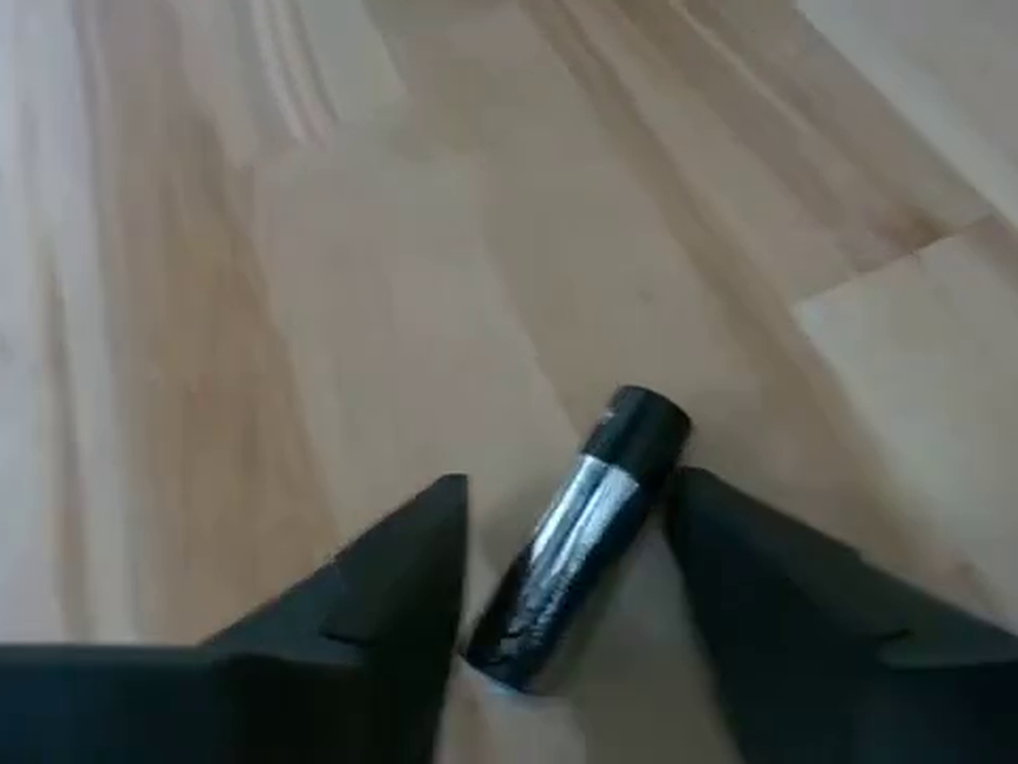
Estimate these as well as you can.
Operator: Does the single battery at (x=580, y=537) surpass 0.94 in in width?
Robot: no
